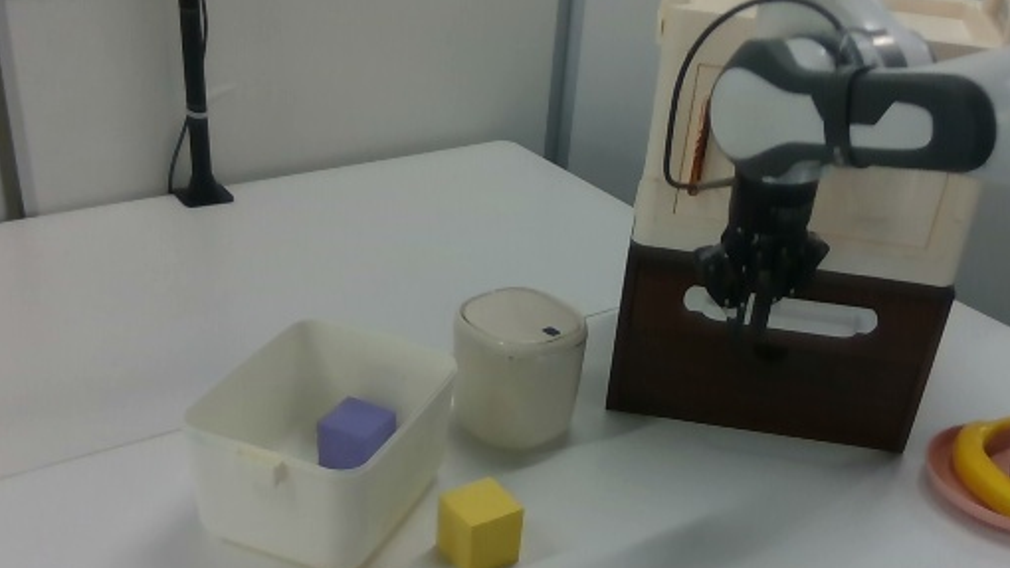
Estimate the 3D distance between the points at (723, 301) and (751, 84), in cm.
29.1
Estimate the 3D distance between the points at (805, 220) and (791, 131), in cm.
22.9
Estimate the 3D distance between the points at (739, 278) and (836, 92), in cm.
32.5
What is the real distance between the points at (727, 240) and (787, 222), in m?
0.061
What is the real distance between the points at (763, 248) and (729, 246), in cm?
3.1
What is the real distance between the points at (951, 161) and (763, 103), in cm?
15.9
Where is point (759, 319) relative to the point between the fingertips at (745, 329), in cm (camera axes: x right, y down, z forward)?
1.3, -0.9, -0.3
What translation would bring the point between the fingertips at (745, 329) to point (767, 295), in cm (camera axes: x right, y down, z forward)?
1.7, -3.0, -2.4
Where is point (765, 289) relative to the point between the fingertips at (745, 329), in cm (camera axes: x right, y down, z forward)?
1.5, -3.6, -2.2
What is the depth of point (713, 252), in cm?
110.4
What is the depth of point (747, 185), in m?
1.059
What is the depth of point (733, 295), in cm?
114.2
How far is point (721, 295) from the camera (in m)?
1.129
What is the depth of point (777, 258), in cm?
111.9
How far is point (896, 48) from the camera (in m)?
0.903
